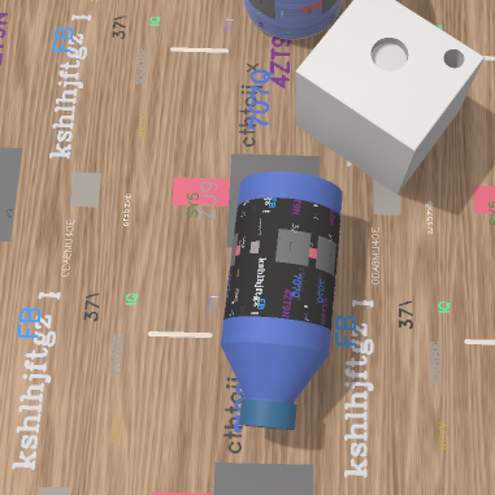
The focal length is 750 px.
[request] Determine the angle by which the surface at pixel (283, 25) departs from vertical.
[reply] about 0 deg
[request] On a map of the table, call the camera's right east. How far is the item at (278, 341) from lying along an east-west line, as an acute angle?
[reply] about 84 deg
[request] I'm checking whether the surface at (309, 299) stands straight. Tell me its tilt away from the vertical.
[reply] about 56 deg
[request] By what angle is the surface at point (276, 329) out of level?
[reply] about 1 deg
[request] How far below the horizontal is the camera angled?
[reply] about 75 deg
